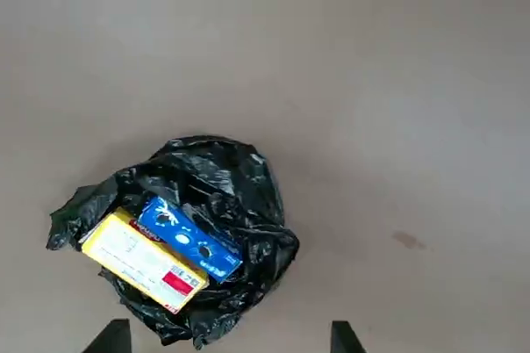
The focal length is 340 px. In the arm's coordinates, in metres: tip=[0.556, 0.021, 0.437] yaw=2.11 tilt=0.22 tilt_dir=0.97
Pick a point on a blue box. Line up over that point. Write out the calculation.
Blue box: at (211, 254)
Where the gripper would land: (225, 172)
Offset right in the picture: about -0.028 m
Offset up in the picture: about -0.144 m
Picture right, in the arm's axes = (cos(yaw), sin(yaw)) = (cos(2.11), sin(2.11)) = (-0.513, 0.858)
Picture up, in the arm's axes = (-sin(yaw), cos(yaw)) = (-0.858, -0.513)
Move = offset right * picture right + offset up * picture up = -0.028 * (-0.513, 0.858) + (-0.144) * (-0.858, -0.513) = (0.138, 0.050) m
Target = tip + move = (0.556, 0.021) + (0.138, 0.050) = (0.694, 0.071) m
Distance to move = sqrt(0.138^2 + 0.050^2) = 0.147 m
Lined up before the move (within 0.02 m)? 0.147 >= 0.02, so no
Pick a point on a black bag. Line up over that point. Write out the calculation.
Black bag: at (217, 177)
Where the gripper would land: (225, 172)
Offset right in the picture: about -0.011 m
Offset up in the picture: about -0.007 m
Picture right, in the arm's axes = (cos(yaw), sin(yaw)) = (cos(2.11), sin(2.11)) = (-0.513, 0.858)
Picture up, in the arm's axes = (-sin(yaw), cos(yaw)) = (-0.858, -0.513)
Move = offset right * picture right + offset up * picture up = -0.011 * (-0.513, 0.858) + (-0.007) * (-0.858, -0.513) = (0.012, -0.006) m
Target = tip + move = (0.556, 0.021) + (0.012, -0.006) = (0.568, 0.015) m
Distance to move = sqrt(0.012^2 + (-0.006)^2) = 0.013 m
Lined up before the move (within 0.02 m)? 0.013 < 0.02, so yes
